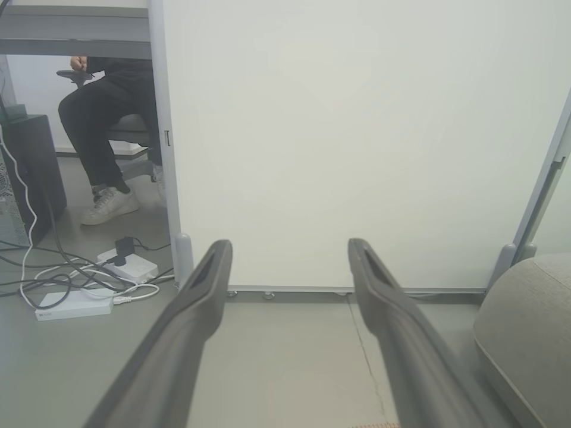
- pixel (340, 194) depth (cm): 74
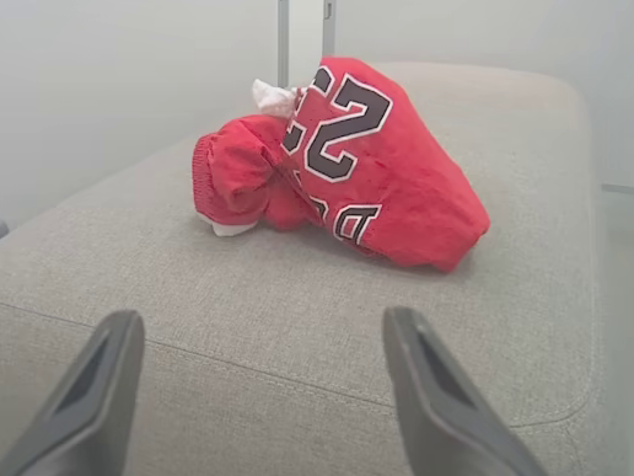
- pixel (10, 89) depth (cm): 80
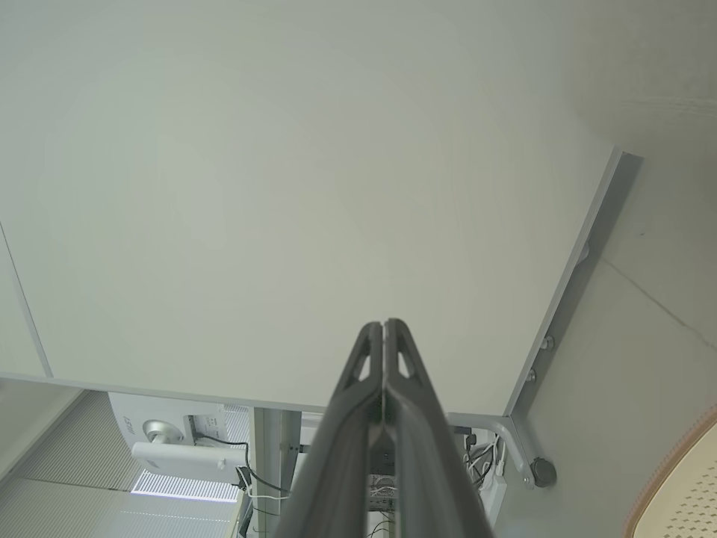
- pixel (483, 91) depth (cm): 61
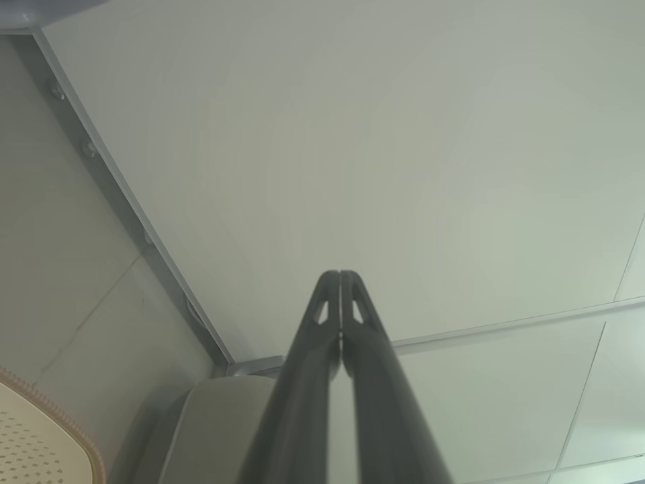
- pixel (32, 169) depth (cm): 56
